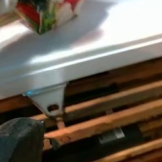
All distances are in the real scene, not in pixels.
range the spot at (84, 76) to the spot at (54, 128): 6.9 centimetres.
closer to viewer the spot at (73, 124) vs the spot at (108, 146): The spot at (73, 124).
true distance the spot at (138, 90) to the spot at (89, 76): 5.9 centimetres.
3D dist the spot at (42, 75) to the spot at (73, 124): 6.1 centimetres.
